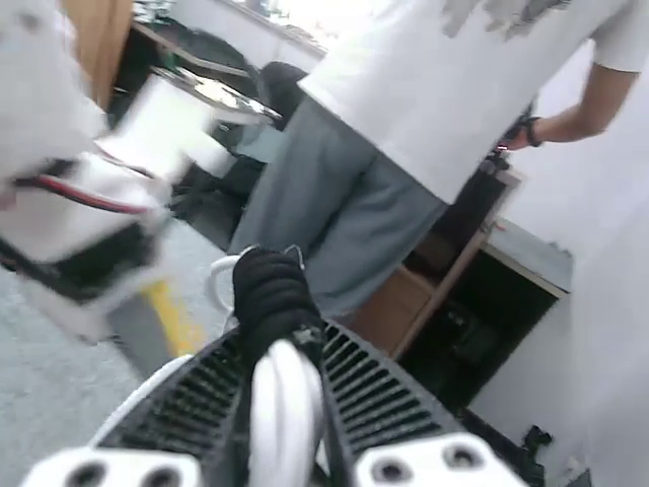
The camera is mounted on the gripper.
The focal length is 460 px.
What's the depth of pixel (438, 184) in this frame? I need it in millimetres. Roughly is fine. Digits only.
798
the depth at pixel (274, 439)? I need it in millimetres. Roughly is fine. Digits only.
95
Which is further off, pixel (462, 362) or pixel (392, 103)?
pixel (462, 362)
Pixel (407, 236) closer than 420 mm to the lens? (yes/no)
No
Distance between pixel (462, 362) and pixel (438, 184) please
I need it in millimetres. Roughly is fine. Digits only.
820
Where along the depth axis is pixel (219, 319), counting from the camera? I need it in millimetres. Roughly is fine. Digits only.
515
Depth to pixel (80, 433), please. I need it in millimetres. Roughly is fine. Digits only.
335
